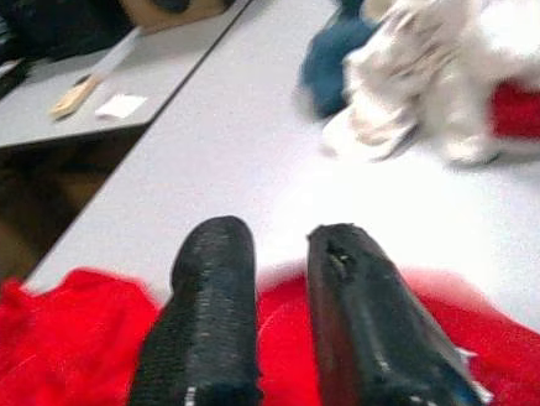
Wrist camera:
(1) Give me the depth of the spot at x=157, y=358. (Unit: cm)
Solution: 6.1 cm.
(2) What's the depth to the spot at x=456, y=138, in cm?
Solution: 41.1 cm.
(3) Estimate how far from the lens the spot at x=456, y=234 is. (Unit: cm)
Solution: 36.1 cm.
(4) Depth-wise, how much farther is the spot at x=43, y=303 than the spot at x=46, y=404, in cm?
Solution: 7.7 cm.
(5) Need depth of the spot at x=408, y=197 from the camera. (Unit: cm)
Solution: 40.6 cm.
